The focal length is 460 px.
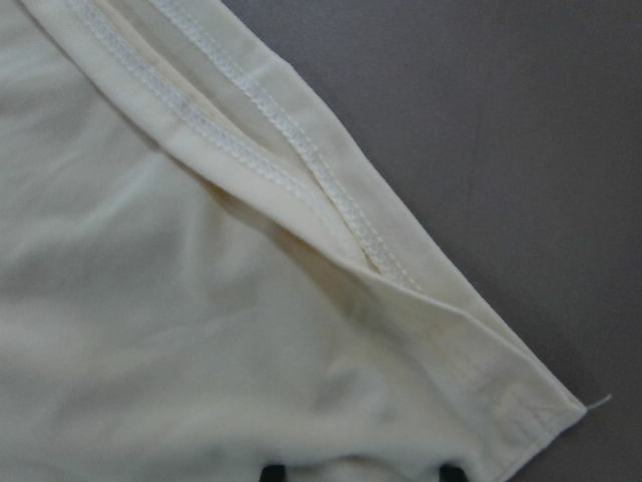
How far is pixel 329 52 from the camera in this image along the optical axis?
167mm

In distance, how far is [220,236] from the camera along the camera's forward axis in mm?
158

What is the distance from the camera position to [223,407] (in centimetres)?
15.1

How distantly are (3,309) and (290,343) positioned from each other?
0.10 meters

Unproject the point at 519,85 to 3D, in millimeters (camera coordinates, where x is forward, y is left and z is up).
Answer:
(162, -69, 54)

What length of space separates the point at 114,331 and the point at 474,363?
11.9 cm

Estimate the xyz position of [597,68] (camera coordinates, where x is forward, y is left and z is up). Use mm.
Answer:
(162, -96, 60)

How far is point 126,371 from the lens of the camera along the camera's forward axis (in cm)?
15.3

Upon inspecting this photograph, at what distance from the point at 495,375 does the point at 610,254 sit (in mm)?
55

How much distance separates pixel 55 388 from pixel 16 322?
26mm

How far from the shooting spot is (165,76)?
0.17m

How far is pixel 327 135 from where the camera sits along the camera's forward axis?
0.16 meters

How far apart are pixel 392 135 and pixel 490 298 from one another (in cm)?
6.5

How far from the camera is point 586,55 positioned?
0.16 metres

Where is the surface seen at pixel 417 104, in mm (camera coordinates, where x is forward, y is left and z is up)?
(163, -34, 47)

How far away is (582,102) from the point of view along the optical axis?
0.526 feet

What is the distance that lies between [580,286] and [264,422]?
112mm

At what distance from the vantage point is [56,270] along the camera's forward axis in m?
0.16
